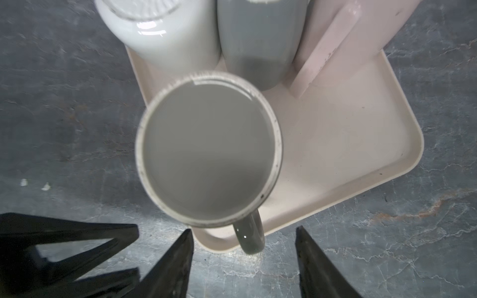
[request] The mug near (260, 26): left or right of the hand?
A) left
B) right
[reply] B)
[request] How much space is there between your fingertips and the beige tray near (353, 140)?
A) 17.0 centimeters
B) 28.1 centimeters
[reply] A)
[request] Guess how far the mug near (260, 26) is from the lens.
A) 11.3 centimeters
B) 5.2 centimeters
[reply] A)
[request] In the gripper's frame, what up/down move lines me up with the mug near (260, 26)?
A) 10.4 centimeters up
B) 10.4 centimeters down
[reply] A)
